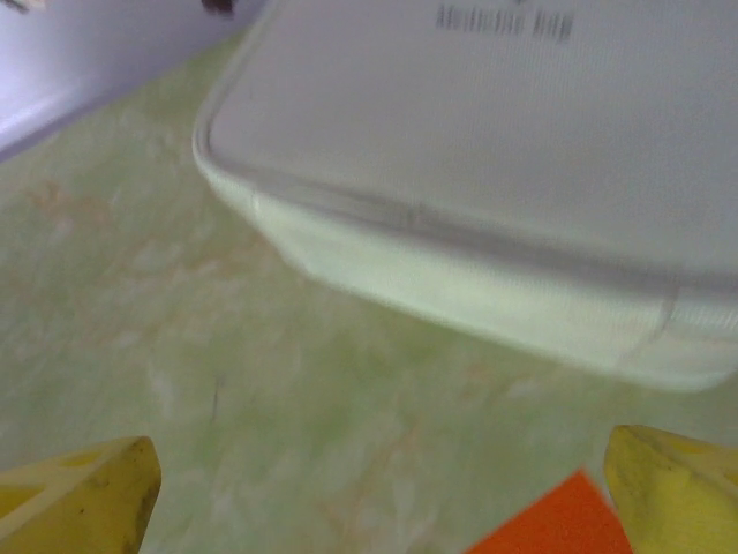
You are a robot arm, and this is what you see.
Between the point at (80, 350) and the sheet at (548, 529), the distance is two hundred ninety-five millimetres.
As the crow flies, the point at (656, 373) to the point at (393, 184) is one hundred thirty-three millimetres.
Of the point at (80, 350) and the point at (393, 184), the camera is farther from the point at (80, 350).
The picture puts the sheet at (548, 529) at a depth of one hundred eighty-eight millimetres.
The point at (316, 225) appears at a camera distance of one hundred seventy-eight millimetres.
From the viewpoint of this photo, the point at (390, 181) is one hundred sixty-four millimetres away.
